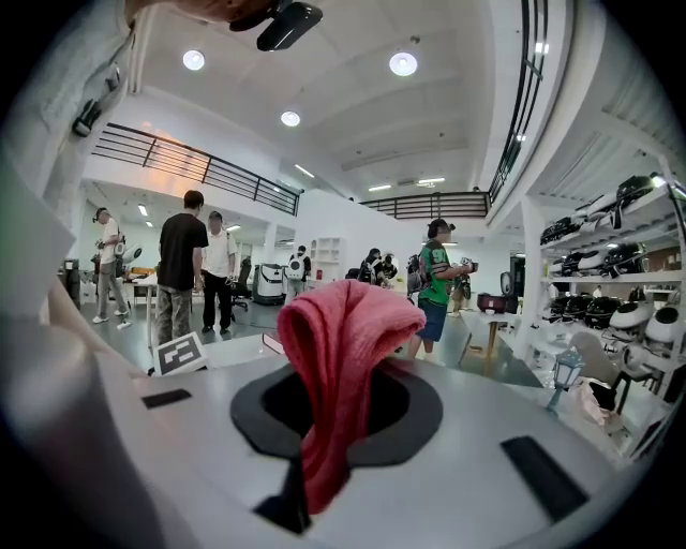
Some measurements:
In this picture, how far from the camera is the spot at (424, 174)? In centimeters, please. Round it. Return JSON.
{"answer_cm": 630}
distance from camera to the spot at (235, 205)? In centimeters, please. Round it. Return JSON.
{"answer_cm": 367}
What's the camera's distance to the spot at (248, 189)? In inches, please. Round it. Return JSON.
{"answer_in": 160}
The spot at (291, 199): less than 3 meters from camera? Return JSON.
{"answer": false}
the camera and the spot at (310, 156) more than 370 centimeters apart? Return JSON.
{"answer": true}
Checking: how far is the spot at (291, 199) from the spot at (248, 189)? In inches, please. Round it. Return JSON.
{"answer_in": 66}
